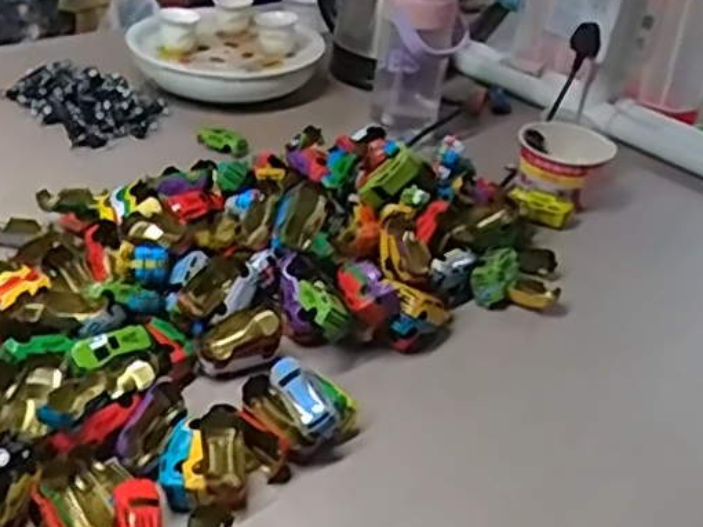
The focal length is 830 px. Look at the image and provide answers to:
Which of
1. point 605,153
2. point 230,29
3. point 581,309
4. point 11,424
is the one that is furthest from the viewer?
point 230,29

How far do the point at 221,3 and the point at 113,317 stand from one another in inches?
25.40

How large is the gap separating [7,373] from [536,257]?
463 mm

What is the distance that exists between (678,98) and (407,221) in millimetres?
478

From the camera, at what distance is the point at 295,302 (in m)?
0.66

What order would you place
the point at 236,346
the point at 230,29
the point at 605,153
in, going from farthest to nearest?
1. the point at 230,29
2. the point at 605,153
3. the point at 236,346

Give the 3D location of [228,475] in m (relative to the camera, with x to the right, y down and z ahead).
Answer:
(-0.080, 0.136, 0.530)

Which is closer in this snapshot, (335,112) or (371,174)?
(371,174)

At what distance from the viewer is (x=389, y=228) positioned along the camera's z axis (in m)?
0.73

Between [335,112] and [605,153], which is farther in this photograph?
[335,112]

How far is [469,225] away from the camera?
77.3cm

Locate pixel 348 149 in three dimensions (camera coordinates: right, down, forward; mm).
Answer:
(-4, -109, 800)

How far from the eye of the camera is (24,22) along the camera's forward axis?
2.25 m

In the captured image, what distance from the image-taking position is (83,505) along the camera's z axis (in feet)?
1.58

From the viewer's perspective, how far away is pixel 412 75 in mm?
956

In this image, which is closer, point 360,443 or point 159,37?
point 360,443

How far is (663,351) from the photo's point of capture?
2.421 feet

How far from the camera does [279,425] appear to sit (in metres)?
0.57

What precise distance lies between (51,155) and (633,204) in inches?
24.63

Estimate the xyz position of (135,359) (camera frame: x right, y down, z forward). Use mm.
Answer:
(-157, 70, 594)

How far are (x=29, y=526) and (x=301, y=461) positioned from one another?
176 mm

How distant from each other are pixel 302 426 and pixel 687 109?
654 mm

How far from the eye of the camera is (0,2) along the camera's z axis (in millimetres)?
2238
